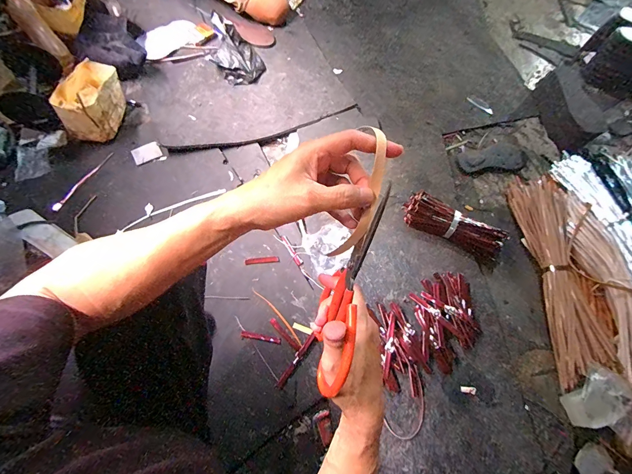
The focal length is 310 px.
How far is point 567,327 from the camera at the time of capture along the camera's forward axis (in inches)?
30.31

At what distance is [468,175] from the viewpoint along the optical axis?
933 mm

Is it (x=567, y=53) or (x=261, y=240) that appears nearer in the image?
(x=261, y=240)

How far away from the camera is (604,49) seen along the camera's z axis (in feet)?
3.607

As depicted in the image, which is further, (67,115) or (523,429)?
(67,115)

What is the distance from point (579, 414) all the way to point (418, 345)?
36.9 cm

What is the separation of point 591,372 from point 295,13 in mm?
1408

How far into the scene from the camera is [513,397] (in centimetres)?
68.6

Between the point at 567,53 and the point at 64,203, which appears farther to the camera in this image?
the point at 567,53

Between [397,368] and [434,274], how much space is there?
23.8cm

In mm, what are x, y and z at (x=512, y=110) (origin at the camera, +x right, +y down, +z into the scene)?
(656, -421, 1050)

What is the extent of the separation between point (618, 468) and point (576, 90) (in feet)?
3.702

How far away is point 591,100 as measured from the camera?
3.530 feet

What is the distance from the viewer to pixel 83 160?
82.5cm

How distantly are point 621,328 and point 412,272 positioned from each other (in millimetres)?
503

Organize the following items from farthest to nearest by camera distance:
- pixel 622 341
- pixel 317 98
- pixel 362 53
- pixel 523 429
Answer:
1. pixel 362 53
2. pixel 317 98
3. pixel 622 341
4. pixel 523 429

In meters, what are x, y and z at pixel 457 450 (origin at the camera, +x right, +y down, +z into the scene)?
(0.288, 0.436, 0.642)

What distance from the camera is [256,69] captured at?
1.040 m

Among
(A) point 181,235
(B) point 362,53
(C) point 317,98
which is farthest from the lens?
(B) point 362,53

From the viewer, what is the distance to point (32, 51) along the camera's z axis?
0.860 m

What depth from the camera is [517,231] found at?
34.19 inches

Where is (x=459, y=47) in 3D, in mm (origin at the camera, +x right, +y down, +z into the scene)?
(521, -690, 1143)

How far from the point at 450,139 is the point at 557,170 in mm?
331
